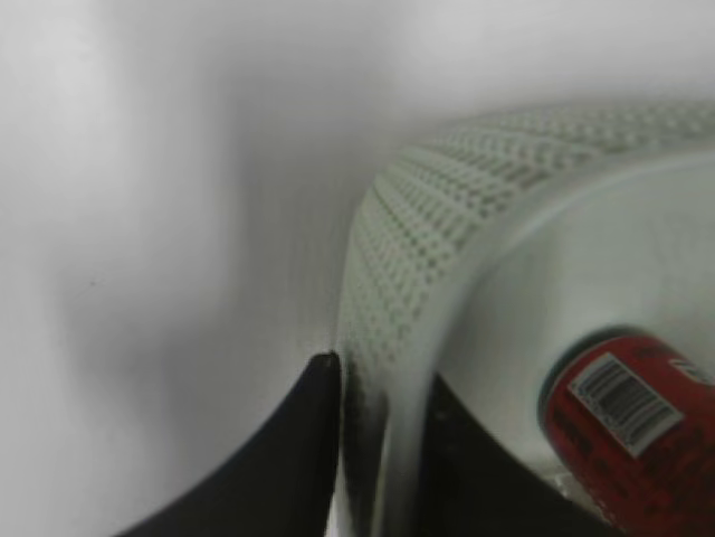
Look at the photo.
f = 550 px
Which of pixel (x=48, y=369) and pixel (x=302, y=471) is the camera farther from?
[1] pixel (x=48, y=369)
[2] pixel (x=302, y=471)
Answer:
[1] pixel (x=48, y=369)
Let me know the depth of pixel (x=448, y=126).
[1] 5.9 inches
[2] 3.6 inches
Answer:
[1] 5.9 inches
Which has the larger depth value, pixel (x=173, y=518) or pixel (x=512, y=62)?
[1] pixel (x=512, y=62)
[2] pixel (x=173, y=518)
Answer:
[1] pixel (x=512, y=62)
